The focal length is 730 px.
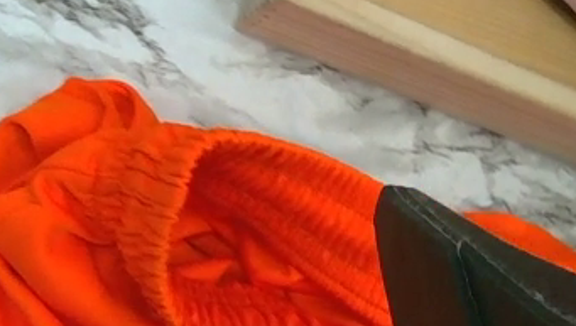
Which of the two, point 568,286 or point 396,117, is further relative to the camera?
point 396,117

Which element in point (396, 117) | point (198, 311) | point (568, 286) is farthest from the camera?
point (396, 117)

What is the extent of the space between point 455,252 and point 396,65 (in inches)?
9.50

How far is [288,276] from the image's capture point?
29.3 cm

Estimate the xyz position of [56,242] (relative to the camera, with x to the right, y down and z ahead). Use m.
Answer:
(-0.080, 0.027, 0.248)

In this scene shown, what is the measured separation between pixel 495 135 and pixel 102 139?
0.234m

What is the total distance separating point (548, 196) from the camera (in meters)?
0.420

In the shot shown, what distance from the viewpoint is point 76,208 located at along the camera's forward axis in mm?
253

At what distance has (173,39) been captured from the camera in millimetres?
332

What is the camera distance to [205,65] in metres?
0.338

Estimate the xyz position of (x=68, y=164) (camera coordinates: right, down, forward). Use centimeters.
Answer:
(-7.7, 0.1, 24.9)

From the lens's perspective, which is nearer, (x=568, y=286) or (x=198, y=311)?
(x=568, y=286)

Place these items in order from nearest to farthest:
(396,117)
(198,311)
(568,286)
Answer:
(568,286) < (198,311) < (396,117)

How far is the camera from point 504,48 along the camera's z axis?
1.346 ft

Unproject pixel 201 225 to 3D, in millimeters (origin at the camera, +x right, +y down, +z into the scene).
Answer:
(-36, 26, 303)

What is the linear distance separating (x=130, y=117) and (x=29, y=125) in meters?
0.040

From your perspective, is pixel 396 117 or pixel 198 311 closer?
pixel 198 311

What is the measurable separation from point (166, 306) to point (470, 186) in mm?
213

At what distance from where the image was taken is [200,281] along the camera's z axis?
0.297 m

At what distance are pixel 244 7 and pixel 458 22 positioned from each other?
0.416ft

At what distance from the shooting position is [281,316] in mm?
279

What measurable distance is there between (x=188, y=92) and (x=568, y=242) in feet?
0.754

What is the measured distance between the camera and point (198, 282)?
293 millimetres
